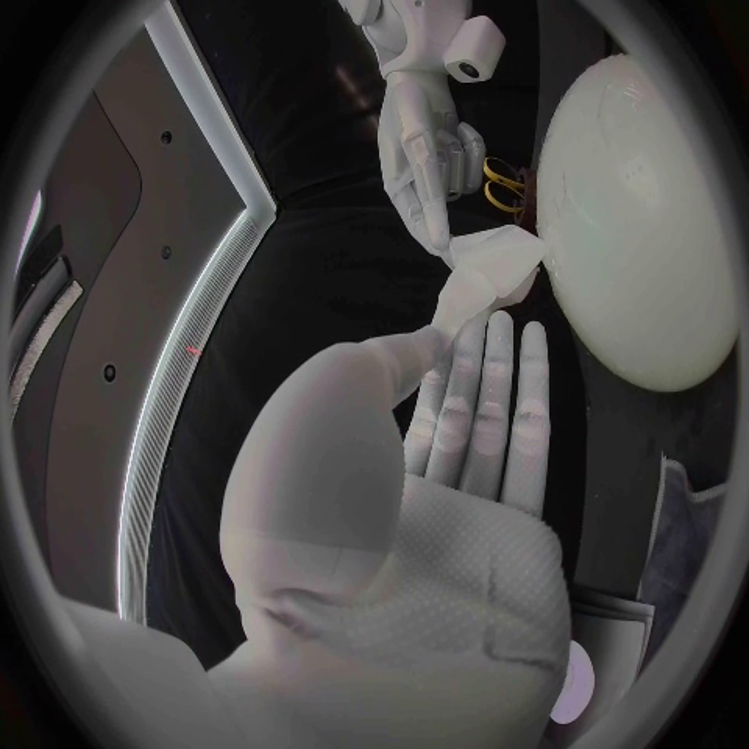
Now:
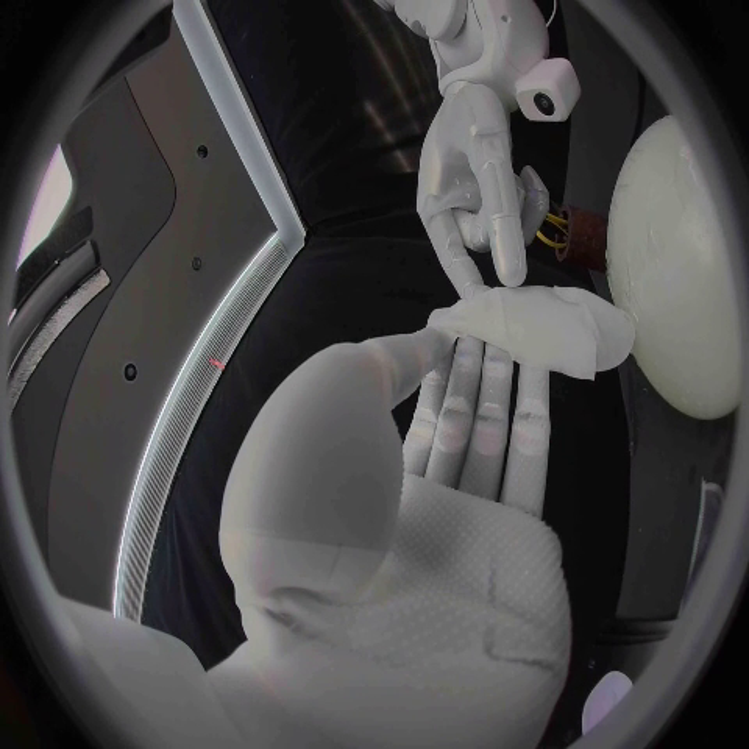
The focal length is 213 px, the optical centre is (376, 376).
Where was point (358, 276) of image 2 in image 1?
[328, 248]
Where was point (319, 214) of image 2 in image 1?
[288, 187]
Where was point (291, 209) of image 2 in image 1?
[259, 184]
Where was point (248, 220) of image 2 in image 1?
[217, 201]
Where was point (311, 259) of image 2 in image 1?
[281, 234]
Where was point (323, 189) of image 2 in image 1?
[292, 162]
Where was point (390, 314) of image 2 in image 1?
[360, 284]
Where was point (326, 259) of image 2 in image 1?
[297, 233]
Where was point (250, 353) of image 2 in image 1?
[225, 335]
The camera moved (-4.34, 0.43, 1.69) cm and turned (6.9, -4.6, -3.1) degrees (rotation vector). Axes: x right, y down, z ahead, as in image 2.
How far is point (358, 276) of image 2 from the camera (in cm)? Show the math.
Match in image 1: (328, 248)
Lens distortion: too large to triangulate
Depth ≈ 104.9 cm
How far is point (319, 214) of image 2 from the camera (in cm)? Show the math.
Match in image 1: (288, 187)
Lens distortion: too large to triangulate
Depth ≈ 134.0 cm
